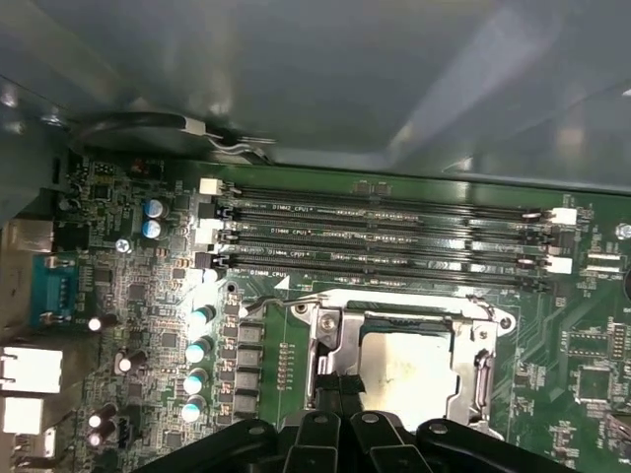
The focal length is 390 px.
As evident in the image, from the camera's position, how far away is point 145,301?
180mm

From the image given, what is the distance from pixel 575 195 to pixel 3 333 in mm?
254

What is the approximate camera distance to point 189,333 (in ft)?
0.59

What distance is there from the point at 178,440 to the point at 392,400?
101mm

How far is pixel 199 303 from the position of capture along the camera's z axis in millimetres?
180

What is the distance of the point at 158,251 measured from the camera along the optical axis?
0.584 feet

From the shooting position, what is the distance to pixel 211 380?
181 millimetres

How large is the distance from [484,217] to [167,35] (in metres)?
0.15

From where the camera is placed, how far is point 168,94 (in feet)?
0.36

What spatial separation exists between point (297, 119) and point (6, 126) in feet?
0.28

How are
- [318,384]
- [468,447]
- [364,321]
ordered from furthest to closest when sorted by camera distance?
[364,321] > [318,384] > [468,447]

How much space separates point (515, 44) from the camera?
6.6 centimetres

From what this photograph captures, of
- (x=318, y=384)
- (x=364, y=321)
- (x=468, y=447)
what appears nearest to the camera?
(x=468, y=447)

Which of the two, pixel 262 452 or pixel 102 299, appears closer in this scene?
pixel 262 452

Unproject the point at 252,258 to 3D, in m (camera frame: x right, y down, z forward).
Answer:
(-0.029, 0.008, 0.178)

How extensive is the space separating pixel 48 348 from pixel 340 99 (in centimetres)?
14.5

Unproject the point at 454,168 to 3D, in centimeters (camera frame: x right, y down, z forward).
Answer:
(5.9, -3.1, 16.4)

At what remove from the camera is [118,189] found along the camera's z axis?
0.587ft

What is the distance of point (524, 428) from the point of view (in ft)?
0.60

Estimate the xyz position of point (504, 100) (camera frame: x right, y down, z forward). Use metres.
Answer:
(0.043, -0.032, 0.087)

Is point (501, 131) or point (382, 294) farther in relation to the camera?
point (382, 294)

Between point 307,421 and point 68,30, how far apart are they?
10.9cm
